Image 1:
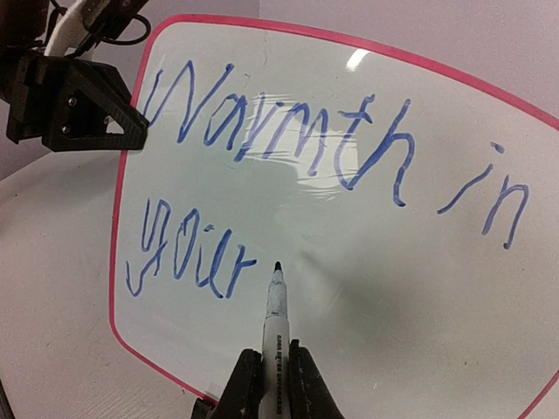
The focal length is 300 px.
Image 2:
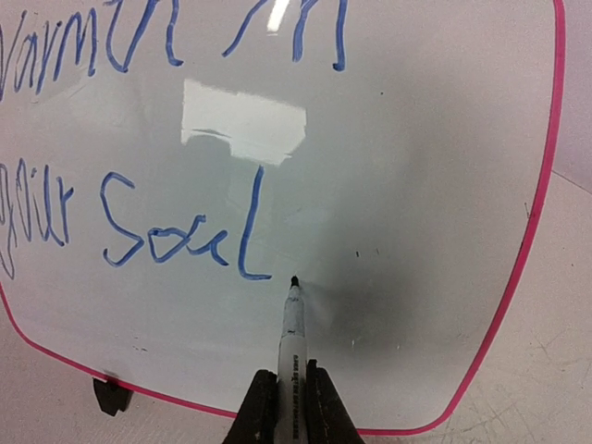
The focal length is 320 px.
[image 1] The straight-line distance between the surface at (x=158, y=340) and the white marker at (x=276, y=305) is 16 cm.
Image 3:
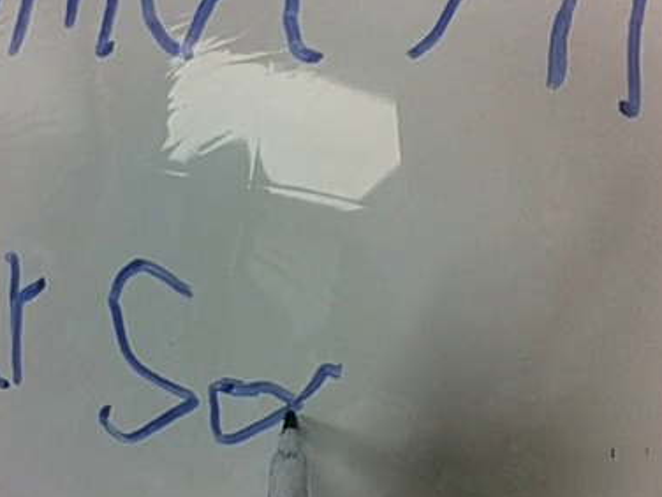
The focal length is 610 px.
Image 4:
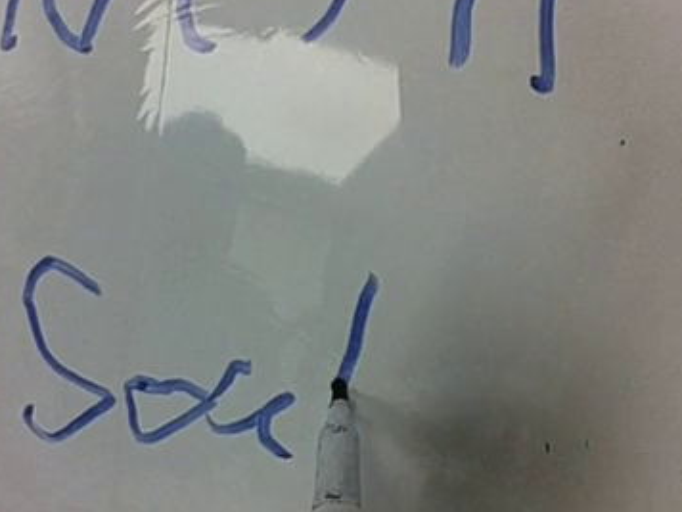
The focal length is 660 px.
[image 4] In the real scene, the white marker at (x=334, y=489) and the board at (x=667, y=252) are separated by 8 cm, point to point.
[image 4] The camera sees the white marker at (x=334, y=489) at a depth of 11 cm.
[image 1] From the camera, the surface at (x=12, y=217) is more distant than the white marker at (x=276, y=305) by 24 cm.
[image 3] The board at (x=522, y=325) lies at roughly 12 cm from the camera.
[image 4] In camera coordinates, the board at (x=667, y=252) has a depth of 12 cm.
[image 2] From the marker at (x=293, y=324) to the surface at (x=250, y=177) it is 6 cm.
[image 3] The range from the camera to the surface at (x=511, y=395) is 13 cm.
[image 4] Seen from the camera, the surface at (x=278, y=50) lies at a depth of 12 cm.
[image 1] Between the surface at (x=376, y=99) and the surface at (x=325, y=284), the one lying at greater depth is the surface at (x=325, y=284).
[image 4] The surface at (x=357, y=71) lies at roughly 12 cm from the camera.
